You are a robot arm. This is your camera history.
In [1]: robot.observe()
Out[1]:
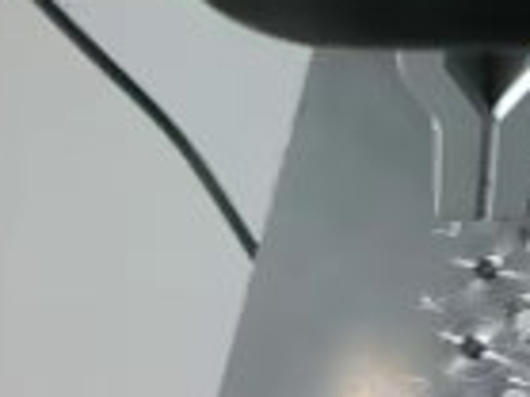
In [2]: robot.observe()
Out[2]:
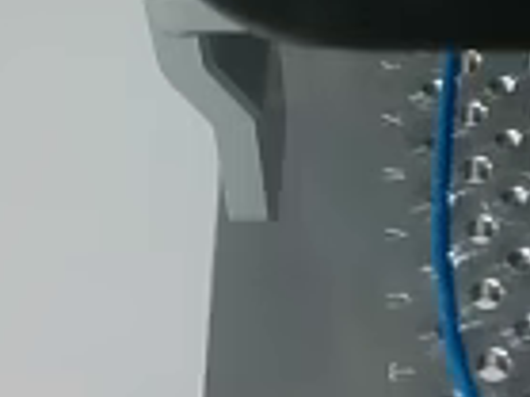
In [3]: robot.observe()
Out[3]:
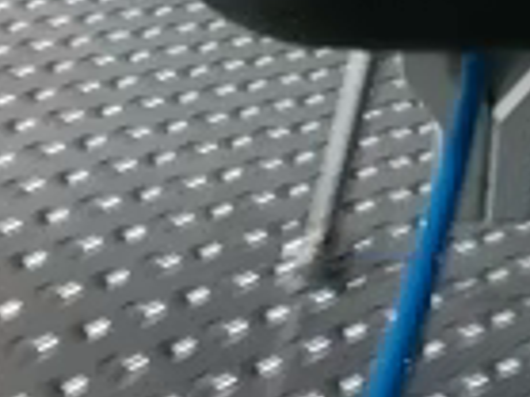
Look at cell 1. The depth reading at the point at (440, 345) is 27.8cm.
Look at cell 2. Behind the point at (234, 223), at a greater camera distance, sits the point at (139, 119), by 5.4cm.
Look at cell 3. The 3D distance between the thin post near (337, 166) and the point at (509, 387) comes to 7.0cm.
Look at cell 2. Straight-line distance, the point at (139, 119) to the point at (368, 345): 12.1cm.
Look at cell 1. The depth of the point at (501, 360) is 27.1cm.
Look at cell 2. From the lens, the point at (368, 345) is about 29.3cm away.
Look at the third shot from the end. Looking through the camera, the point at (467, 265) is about 28.4cm away.
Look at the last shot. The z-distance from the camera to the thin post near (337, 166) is 29.6cm.
